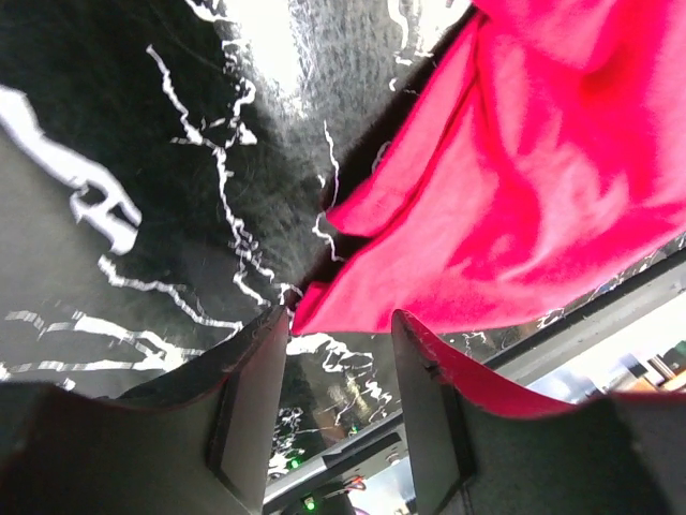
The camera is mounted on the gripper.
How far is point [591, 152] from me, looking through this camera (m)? 0.15 metres
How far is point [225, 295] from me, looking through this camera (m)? 0.15 metres
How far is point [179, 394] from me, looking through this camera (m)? 0.07 metres
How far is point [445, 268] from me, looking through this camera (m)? 0.18 metres
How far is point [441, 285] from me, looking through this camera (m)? 0.19 metres
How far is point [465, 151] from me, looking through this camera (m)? 0.14 metres
